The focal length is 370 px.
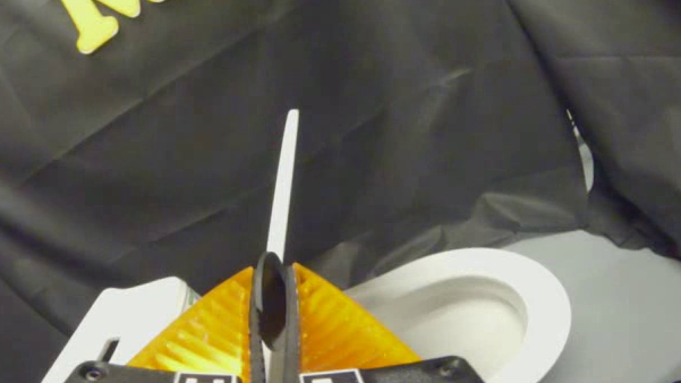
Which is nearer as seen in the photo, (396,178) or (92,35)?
(92,35)

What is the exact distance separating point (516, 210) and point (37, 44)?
1.619 metres

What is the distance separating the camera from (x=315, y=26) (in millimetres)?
844

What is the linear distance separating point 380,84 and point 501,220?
710 millimetres

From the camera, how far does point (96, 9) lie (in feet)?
2.148

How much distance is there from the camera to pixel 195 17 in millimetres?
750

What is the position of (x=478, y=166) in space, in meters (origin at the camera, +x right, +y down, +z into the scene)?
(0.460, -0.079, 1.150)

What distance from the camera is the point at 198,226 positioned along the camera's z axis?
41.39 inches

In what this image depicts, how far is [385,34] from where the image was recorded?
0.897m

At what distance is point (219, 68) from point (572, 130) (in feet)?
3.697

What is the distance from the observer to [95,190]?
2.952 feet

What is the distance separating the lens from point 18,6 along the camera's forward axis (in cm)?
56.5

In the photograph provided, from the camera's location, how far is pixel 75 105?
2.503 ft

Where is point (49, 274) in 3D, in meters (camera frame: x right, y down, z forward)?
(-0.982, 0.403, 0.954)

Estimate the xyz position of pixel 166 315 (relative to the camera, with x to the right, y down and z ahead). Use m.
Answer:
(-0.239, 0.220, 0.462)

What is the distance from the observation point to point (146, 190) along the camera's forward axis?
0.947 metres

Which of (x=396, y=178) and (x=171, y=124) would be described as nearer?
(x=171, y=124)

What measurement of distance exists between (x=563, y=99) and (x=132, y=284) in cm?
159.5

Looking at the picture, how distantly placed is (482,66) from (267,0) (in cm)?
64.7

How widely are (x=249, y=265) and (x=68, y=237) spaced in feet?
2.033

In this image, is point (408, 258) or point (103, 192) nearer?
point (103, 192)
